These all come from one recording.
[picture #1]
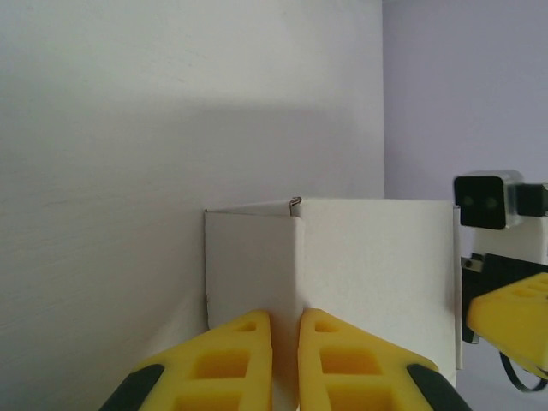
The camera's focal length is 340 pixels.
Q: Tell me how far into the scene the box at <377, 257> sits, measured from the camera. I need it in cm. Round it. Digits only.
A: 12
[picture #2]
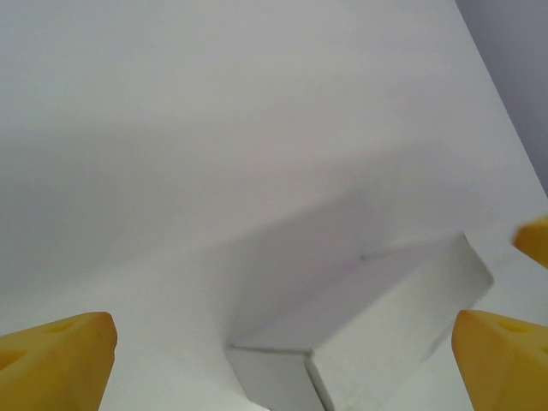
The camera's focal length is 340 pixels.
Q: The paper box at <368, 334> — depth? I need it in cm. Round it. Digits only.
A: 16
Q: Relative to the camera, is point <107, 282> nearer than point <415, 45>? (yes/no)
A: Yes
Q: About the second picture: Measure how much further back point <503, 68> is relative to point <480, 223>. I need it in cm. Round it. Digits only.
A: 16
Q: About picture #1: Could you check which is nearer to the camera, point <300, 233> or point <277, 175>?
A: point <300, 233>
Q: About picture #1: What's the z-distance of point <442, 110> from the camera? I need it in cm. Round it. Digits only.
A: 61
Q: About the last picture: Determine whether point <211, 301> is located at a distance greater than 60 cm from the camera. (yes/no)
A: No
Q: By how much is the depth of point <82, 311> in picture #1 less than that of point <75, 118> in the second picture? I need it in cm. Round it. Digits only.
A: 15
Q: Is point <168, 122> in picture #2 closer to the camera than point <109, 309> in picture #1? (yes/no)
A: No
